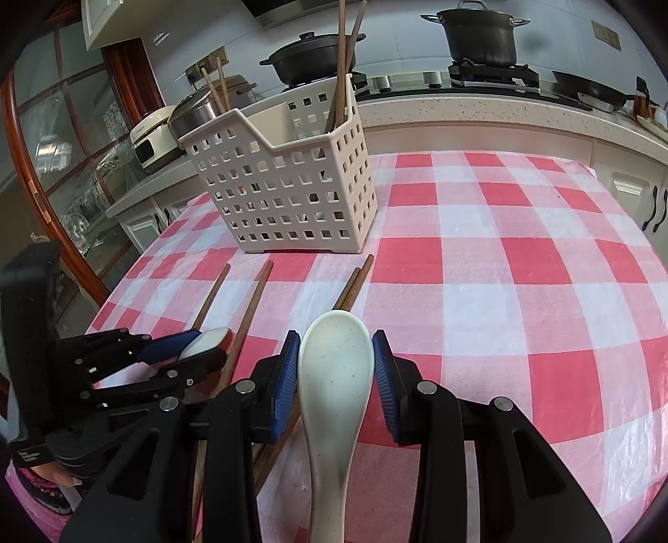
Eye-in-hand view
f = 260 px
Seen from the camera, which is farther off, the spot at pixel 231,128 or the spot at pixel 527,357? -> the spot at pixel 231,128
In this photo, does the spot at pixel 164,373 lie less than 30 cm from the point the shot was taken from? -> yes
how about the spot at pixel 495,202, is it farther than 10 cm from the camera -> yes
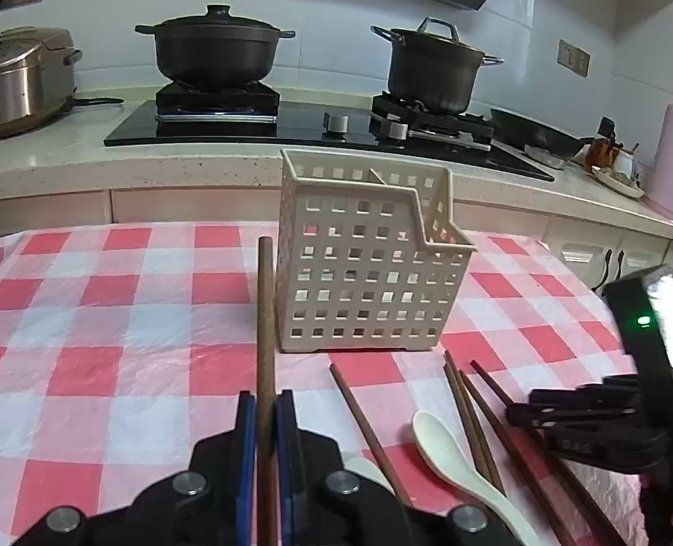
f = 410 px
Seen from the camera, which is farther off, the spot at pixel 522,153 or the spot at pixel 575,324? -> the spot at pixel 522,153
In this photo, does the spot at pixel 218,125 lie less than 100 cm from the point the shot was taken from? -> yes
how about the spot at pixel 486,131, is it farther than 40 cm from the camera -> yes
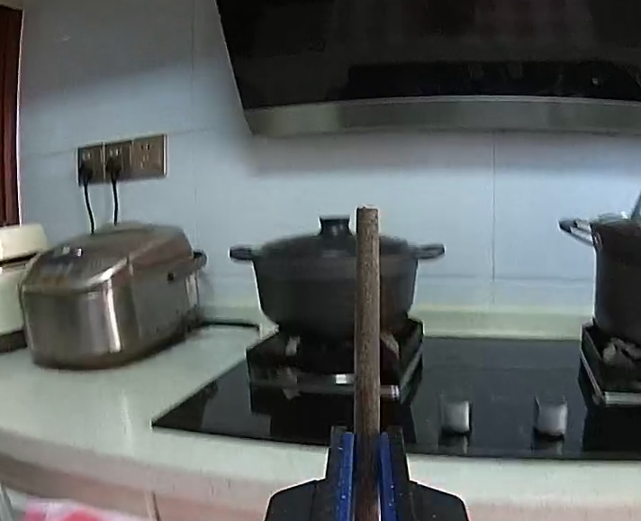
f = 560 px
Seen from the camera, which is farther off, the spot at pixel 118,397 or the spot at pixel 262,479? -> the spot at pixel 118,397
In this photo, does the spot at pixel 608,497 lie less than 70 cm from the point the shot was taken from? -> yes
how about the spot at pixel 158,269, is it farther than 40 cm from the camera -> yes
